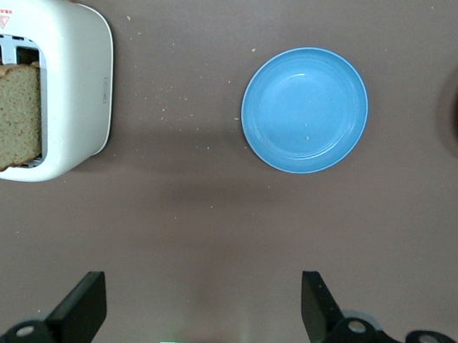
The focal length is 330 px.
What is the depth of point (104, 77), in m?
0.48
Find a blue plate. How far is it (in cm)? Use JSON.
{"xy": [305, 111], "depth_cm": 53.8}
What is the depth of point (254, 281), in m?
0.63
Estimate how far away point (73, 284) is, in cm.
63.3
